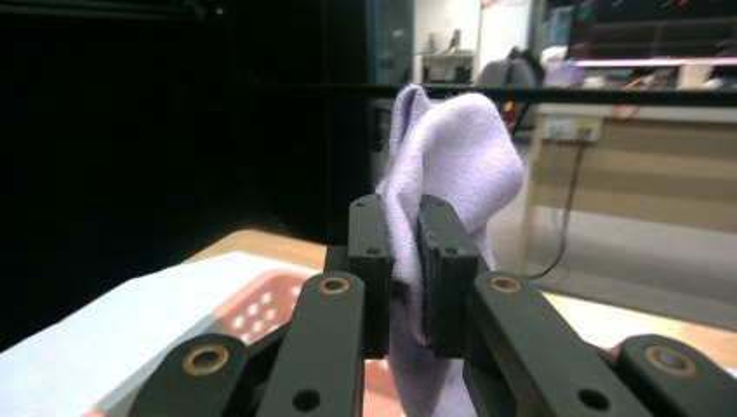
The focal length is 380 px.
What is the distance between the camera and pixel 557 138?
1282mm

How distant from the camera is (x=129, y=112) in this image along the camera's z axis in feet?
3.40

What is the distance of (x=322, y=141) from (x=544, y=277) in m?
1.09

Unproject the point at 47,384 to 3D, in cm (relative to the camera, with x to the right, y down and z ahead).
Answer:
(-26.4, 14.5, 31.0)

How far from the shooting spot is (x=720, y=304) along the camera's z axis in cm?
135.7

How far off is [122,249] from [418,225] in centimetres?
122.9

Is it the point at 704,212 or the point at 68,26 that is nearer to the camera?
the point at 68,26

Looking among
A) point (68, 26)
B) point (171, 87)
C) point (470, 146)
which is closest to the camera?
point (470, 146)

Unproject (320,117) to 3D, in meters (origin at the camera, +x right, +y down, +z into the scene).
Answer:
(-0.158, -0.317, 1.297)

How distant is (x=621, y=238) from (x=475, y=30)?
3.57m

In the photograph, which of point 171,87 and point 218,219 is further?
point 218,219

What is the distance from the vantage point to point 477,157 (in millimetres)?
130

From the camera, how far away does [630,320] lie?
370 mm

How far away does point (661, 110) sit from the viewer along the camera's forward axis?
44.21 inches

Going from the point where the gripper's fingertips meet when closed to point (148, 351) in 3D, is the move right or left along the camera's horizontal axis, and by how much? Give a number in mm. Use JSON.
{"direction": "left", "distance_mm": 205}

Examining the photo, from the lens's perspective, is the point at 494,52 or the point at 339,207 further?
the point at 494,52

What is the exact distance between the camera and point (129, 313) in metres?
0.39

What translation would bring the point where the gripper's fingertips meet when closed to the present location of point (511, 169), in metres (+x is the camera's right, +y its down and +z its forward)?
(0.040, -0.022, 0.016)

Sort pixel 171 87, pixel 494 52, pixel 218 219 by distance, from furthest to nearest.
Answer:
1. pixel 494 52
2. pixel 218 219
3. pixel 171 87

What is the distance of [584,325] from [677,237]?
1922 millimetres

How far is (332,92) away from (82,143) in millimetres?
685

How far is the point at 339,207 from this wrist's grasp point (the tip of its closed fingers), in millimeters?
1373

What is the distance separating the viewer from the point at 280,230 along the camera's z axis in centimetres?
156.3

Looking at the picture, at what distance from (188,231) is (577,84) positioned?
1.52 meters

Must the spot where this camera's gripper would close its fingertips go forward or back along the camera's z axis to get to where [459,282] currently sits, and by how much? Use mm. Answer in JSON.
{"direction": "back", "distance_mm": 33}

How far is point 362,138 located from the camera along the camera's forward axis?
142.1 centimetres

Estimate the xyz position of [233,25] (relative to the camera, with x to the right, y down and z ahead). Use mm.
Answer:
(-424, -588, 1196)
